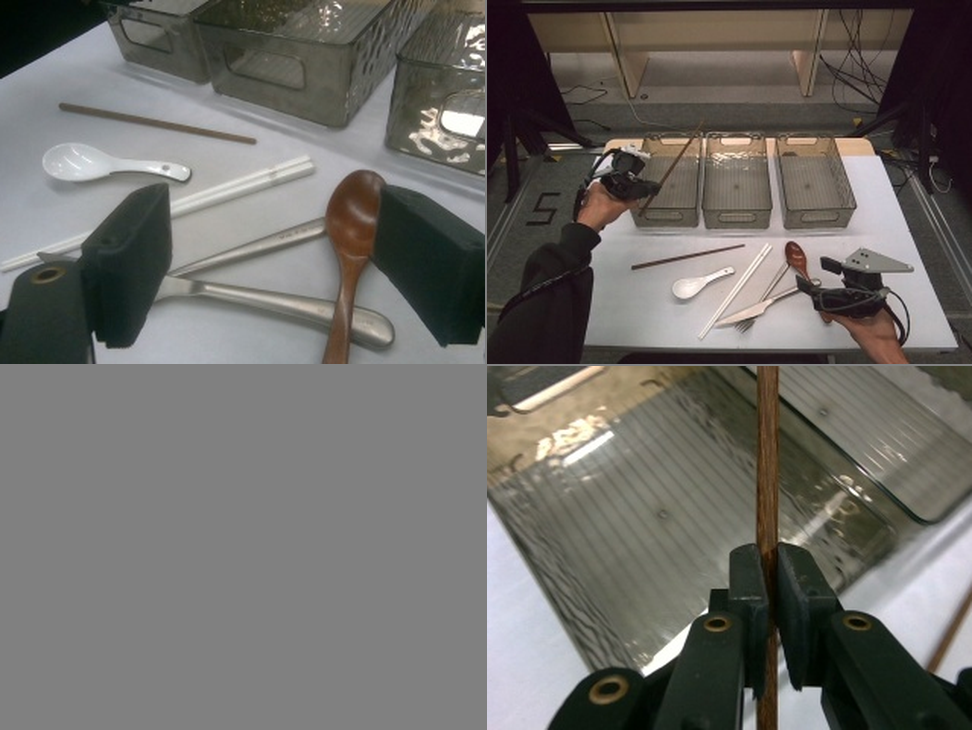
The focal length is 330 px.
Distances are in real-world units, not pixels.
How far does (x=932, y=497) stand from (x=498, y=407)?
33.8 centimetres

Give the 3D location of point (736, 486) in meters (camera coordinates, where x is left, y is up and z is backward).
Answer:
(-0.006, 0.049, -0.261)

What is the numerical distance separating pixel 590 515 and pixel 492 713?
144 mm

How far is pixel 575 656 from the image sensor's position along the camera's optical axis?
0.220 m

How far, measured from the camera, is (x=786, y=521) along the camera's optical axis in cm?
24.9

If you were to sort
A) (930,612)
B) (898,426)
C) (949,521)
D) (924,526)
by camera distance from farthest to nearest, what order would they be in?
1. (898,426)
2. (949,521)
3. (930,612)
4. (924,526)

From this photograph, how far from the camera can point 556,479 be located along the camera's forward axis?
0.889ft

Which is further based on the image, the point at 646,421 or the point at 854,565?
the point at 646,421

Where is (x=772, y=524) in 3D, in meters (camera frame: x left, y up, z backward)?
(-0.013, 0.007, -0.095)

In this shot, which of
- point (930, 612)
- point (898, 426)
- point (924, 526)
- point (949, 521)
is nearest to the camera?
point (924, 526)

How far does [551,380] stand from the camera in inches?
10.33

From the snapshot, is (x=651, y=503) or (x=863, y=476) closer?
(x=863, y=476)

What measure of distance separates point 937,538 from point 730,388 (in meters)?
0.216

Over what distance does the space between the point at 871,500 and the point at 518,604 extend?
24.2cm

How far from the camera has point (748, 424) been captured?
11.05 inches

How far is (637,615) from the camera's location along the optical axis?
8.91 inches

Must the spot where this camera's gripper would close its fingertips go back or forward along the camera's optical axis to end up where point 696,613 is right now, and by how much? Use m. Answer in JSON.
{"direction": "forward", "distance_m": 0.112}

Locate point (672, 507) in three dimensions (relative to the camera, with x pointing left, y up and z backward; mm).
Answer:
(44, 31, -257)

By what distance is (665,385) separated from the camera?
0.993 ft

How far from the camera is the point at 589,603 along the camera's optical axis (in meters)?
0.214

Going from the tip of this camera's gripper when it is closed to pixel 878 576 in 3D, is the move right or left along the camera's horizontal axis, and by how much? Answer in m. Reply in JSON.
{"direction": "right", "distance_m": 0.094}

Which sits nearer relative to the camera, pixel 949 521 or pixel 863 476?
pixel 863 476

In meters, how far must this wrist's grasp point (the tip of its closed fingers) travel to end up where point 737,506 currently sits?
0.148

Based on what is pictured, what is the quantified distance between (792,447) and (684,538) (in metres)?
0.101

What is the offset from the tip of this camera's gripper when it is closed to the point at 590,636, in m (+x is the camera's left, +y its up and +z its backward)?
(0.082, -0.036, -0.051)

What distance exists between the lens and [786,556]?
0.090 m

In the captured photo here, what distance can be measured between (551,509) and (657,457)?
92mm
